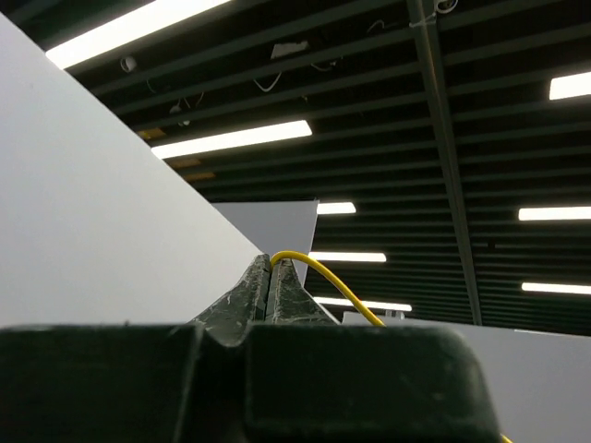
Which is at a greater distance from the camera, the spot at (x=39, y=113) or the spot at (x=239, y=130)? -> The spot at (x=239, y=130)
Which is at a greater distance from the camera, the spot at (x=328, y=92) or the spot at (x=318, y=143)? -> The spot at (x=318, y=143)
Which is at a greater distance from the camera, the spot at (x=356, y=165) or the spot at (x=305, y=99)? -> The spot at (x=356, y=165)
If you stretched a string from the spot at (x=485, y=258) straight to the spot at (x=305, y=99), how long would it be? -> Approx. 2.05 m
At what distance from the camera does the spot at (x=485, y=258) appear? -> Approx. 2.90 m
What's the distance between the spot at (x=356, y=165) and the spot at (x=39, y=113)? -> Approx. 2.04 m
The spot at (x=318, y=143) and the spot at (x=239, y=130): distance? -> Approx. 0.47 m
